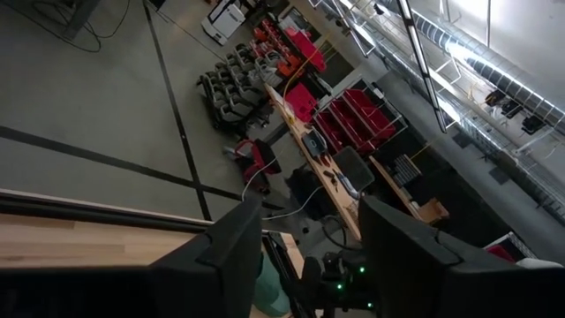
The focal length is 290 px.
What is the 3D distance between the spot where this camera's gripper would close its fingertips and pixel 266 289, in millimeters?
594

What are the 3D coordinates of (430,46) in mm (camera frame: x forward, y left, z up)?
(4735, -2436, 1922)

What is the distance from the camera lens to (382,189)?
5.35 meters

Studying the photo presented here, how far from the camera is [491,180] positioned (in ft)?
15.33

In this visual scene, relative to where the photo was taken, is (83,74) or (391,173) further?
(391,173)

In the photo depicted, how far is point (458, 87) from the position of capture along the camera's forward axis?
457.6cm

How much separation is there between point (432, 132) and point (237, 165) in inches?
151.58

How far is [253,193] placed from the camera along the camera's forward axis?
3.13 m

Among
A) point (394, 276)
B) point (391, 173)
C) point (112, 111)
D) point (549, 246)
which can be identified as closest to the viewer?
point (394, 276)

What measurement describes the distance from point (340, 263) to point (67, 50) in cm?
267.7

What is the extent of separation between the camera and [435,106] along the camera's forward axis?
488.8 cm

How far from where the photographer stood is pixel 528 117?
3.78 m

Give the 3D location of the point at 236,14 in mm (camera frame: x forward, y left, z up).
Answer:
(5652, 961, 2919)

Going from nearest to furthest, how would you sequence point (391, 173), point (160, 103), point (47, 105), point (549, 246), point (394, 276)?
point (394, 276) < point (47, 105) < point (160, 103) < point (549, 246) < point (391, 173)

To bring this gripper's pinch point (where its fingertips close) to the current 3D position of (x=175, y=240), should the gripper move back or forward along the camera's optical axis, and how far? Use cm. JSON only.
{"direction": "forward", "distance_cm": 47.8}

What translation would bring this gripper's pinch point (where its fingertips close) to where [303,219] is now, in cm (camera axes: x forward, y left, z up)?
(348.3, -22.5, -70.8)

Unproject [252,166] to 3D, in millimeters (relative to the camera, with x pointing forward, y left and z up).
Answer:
(3138, 345, -54)

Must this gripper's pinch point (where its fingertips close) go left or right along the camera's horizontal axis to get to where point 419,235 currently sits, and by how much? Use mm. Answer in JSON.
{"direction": "right", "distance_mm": 24}

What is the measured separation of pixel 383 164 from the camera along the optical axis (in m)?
5.55

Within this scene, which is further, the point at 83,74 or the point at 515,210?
the point at 515,210

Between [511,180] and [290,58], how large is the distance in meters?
4.10

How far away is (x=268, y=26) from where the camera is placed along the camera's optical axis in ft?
11.42

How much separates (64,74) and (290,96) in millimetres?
2049

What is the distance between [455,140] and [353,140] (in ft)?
5.89

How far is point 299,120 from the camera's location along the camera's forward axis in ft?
10.01

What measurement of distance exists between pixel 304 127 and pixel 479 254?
2967 millimetres

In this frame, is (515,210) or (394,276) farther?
(515,210)
